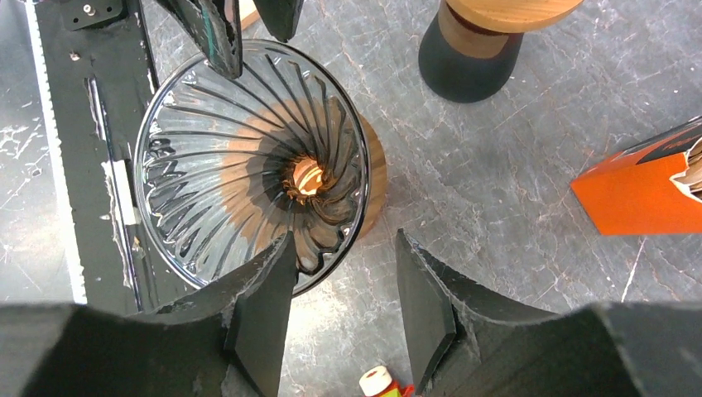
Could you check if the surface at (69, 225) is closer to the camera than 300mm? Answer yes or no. no
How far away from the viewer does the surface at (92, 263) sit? around 363mm
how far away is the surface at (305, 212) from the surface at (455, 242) around 180mm
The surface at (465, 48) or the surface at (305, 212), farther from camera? the surface at (465, 48)
